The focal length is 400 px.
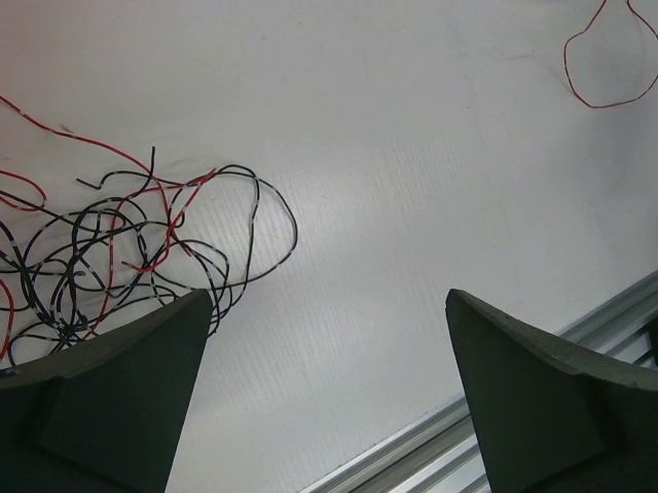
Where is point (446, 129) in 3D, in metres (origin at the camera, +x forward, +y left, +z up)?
(0.325, -0.093, 0.100)

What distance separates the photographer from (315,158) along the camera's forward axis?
0.280m

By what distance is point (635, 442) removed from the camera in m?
0.058

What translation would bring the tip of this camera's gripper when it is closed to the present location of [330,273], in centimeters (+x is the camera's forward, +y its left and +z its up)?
(13.7, -0.1, 0.2)

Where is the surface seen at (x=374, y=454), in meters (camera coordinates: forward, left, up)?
(0.304, -0.033, -0.153)

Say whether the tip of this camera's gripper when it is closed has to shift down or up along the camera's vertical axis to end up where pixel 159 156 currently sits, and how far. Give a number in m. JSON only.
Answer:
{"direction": "up", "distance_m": 0.075}

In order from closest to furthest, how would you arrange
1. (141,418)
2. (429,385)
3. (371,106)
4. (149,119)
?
(141,418) < (149,119) < (371,106) < (429,385)

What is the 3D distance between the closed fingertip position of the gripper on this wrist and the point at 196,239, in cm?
13.1

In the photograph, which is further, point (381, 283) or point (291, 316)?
point (381, 283)

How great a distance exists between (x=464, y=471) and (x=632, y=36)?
1.539 feet

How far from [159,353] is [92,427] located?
3.1cm

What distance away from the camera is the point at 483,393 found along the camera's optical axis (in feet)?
0.375

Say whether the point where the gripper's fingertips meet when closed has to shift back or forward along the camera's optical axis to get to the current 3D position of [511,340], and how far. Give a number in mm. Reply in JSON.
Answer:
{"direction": "back", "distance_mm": 53}

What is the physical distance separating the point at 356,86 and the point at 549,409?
26.3 centimetres

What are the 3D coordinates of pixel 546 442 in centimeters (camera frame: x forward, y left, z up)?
(8.1, -4.4, -3.9)

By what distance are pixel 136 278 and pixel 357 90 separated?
0.197 metres

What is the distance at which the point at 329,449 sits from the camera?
0.289 meters

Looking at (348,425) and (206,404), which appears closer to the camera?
(206,404)

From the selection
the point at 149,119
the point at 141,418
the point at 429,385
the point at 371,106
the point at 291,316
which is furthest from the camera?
the point at 429,385

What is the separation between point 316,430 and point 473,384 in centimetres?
19.1

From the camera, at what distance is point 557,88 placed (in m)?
0.377

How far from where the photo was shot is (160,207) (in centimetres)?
24.1

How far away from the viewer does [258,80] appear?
0.264 metres

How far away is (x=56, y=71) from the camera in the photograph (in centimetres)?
21.9

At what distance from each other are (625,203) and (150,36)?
1.520 ft

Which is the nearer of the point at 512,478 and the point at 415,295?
the point at 512,478

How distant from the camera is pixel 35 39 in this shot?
0.215m
